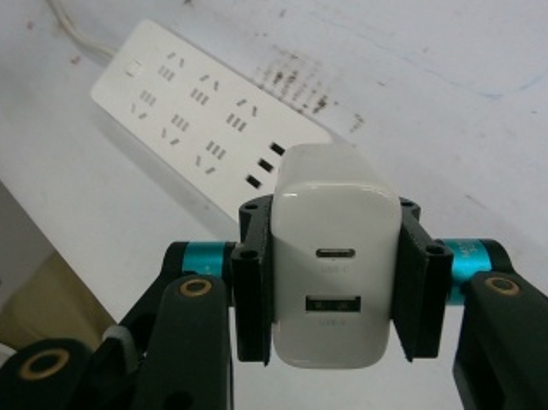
> Give me the depth of the usb charger at (337, 256). [mm]
Somewhere near 90 millimetres.
> Of point (48, 129) and point (308, 55), which has the smaller depth?
I'd say point (308, 55).
> What is the distance between point (365, 381) and the usb charger at (337, 256), measured point to point (mm)?
Close to 180 millimetres.
> Tell me the distance from the camera to point (423, 371). [mm]
224 millimetres, roughly.
> Estimate, in the real 3D scene, the distance from point (423, 371) to point (433, 127). [mm]
Roughly 158 millimetres in a straight line.
> Less than 500 millimetres between the lens and point (425, 43)?
Yep.
> the depth at point (488, 79) (mm)?
246 millimetres, roughly.
> Estimate depth: point (433, 127). [mm]
The depth is 252 millimetres.
